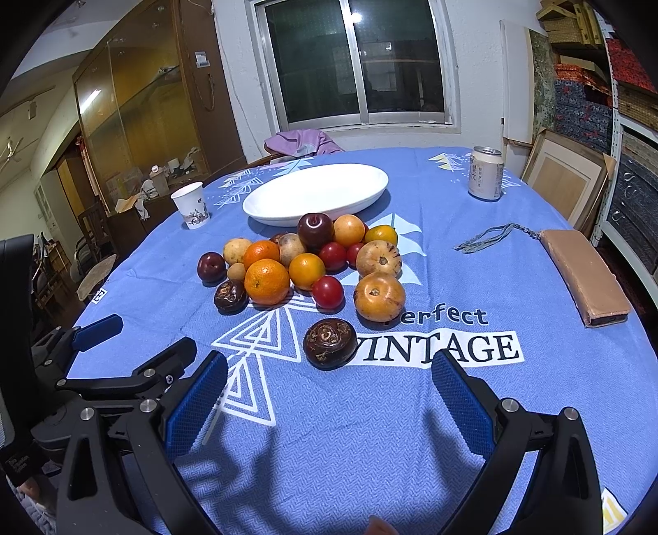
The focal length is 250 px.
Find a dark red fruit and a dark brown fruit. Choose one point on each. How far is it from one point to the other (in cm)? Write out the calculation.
Dark red fruit: at (327, 292), depth ≈ 23.1 cm
Dark brown fruit: at (330, 340), depth ≈ 19.0 cm
Difference in the image plane ≈ 3.5 cm
Depth difference = 23.1 - 19.0 = 4.1 cm
Total distance = √(difference in the image plane² + depth difference²) = √(3.5² + 4.1²) = 5.4 cm
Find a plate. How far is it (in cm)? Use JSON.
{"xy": [337, 190], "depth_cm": 46.2}
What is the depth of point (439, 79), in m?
1.072
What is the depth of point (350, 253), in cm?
27.8
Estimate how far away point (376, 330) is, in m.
0.216
